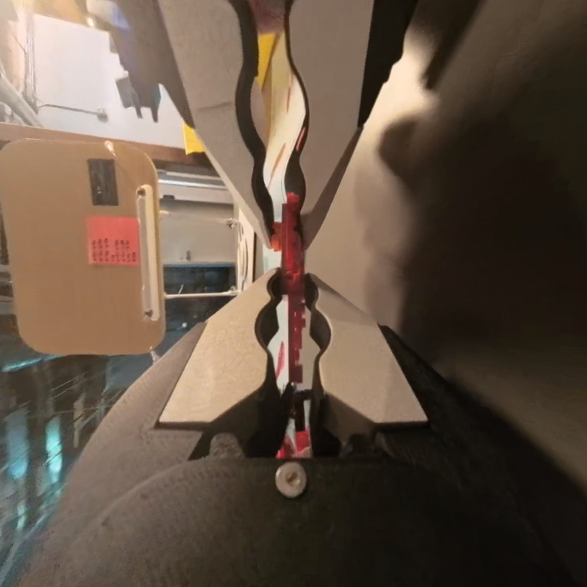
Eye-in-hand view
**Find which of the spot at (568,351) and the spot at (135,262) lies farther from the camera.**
That would be the spot at (135,262).

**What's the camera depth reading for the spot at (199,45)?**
Close to 0.089 meters.

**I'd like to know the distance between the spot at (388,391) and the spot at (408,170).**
About 0.096 meters, straight-line.

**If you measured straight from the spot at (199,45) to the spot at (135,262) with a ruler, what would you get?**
It comes to 0.424 meters.

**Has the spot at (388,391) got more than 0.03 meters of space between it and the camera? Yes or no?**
yes

